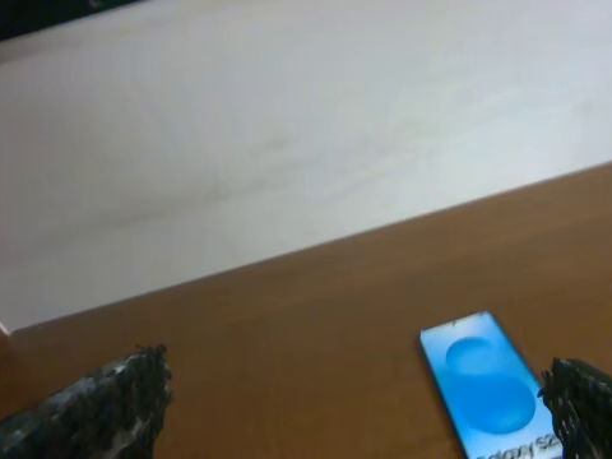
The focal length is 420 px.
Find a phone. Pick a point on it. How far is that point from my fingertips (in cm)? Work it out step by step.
Where the fingertips would meet: at (360, 376), depth ≈ 9.5 cm
Phone: at (487, 383), depth ≈ 33.7 cm
Forward = object depth − fingertip depth = 33.7 − 9.5 = 24.2 cm
Right of the fingertips ≈ 10.1 cm
Down from the fingertips ≈ 9.1 cm
Straight-line distance = √(forward² + right² + down²) = √(24.2² + 10.1² + 9.1²) = 27.8 cm
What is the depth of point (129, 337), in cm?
55.9
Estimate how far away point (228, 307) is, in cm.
56.1
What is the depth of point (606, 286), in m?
0.411
